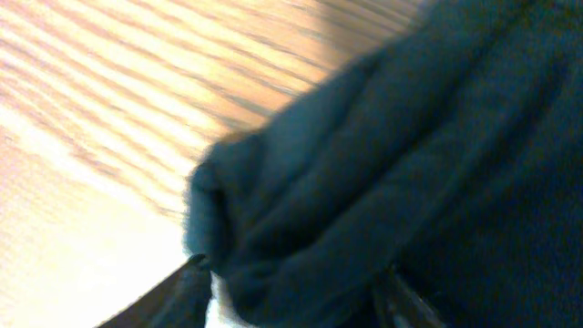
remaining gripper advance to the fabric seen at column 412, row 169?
The fabric seen at column 412, row 169 is 1.8 centimeters ahead.

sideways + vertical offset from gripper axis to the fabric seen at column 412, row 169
Move 4.1 centimeters to the right and 2.7 centimeters up.

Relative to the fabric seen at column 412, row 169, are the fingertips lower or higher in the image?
In the image, the fingertips appear lower than the fabric seen at column 412, row 169.

